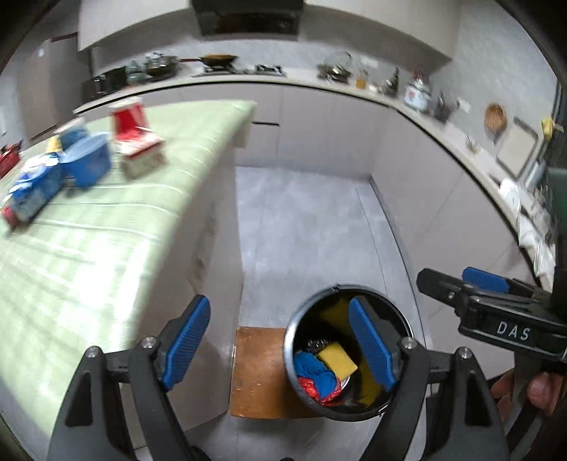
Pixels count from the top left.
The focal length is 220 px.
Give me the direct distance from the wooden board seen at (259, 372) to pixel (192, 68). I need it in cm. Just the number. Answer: 236.2
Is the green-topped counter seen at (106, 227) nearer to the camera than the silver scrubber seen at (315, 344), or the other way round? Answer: green-topped counter
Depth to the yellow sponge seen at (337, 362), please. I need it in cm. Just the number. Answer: 47.6
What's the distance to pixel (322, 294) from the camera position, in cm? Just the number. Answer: 36.0
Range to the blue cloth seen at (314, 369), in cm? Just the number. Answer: 45.0
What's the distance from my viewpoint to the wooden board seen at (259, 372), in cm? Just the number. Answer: 46.3
